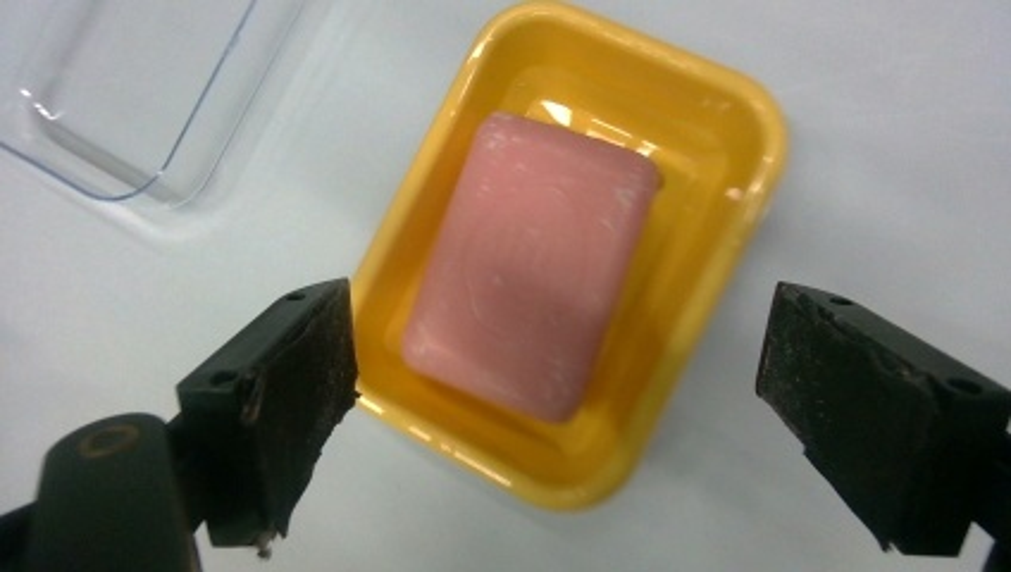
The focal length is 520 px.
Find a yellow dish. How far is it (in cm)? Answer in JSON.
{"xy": [563, 67], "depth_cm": 16.3}
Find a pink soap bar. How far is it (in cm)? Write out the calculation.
Pixel: (556, 189)
Edges: (481, 397), (575, 135)
Size in the image = sqrt((575 - 481)**2 + (397 - 135)**2) = 278 px
Real size ~ 7.5 cm
Depth = focal length * real size / size in the image = 520 * 7.5 / 278 = 14.0 cm
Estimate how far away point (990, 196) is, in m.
0.164
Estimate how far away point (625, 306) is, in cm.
16.2
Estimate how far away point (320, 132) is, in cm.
19.4
